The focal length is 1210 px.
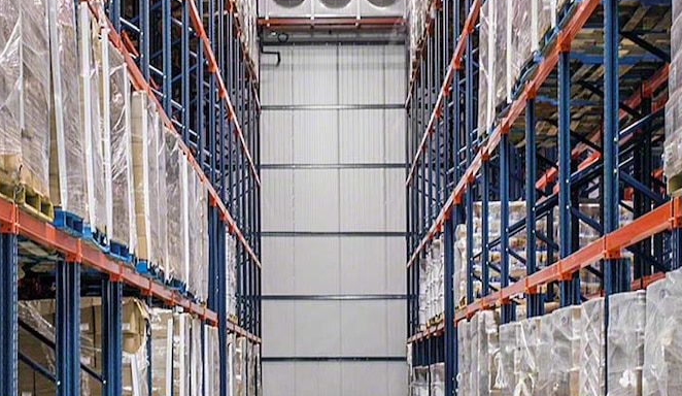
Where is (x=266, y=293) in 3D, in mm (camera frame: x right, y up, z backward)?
(-1734, -2210, -27947)

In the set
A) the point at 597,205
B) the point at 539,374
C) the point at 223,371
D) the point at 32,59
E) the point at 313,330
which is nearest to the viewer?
the point at 32,59

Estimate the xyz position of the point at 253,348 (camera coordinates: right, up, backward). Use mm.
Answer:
(-1793, -3086, -24814)

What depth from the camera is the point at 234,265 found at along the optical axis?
67.5 ft

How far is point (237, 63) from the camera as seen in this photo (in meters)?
22.2

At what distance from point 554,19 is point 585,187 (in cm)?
766

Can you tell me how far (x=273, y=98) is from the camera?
28.4m

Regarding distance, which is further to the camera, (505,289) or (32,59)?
(505,289)

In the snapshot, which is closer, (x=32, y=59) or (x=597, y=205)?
(x=32, y=59)

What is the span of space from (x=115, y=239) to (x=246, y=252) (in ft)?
48.6

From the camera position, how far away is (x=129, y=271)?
33.2 ft

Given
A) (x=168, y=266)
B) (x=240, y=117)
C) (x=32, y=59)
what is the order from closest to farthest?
(x=32, y=59) < (x=168, y=266) < (x=240, y=117)

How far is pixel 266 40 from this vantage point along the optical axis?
93.3 ft

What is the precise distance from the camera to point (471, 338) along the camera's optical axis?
14.2 metres

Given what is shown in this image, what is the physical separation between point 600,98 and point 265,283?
16117mm

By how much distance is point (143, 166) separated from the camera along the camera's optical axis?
9913mm

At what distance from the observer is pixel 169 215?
12.3m

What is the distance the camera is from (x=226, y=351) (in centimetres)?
1838

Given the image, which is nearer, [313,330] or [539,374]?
[539,374]

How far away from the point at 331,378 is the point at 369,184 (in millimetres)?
4578

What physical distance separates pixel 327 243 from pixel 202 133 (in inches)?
495

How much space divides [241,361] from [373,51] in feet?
33.1

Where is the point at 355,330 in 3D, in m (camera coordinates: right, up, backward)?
(0.34, -3.04, -27.74)
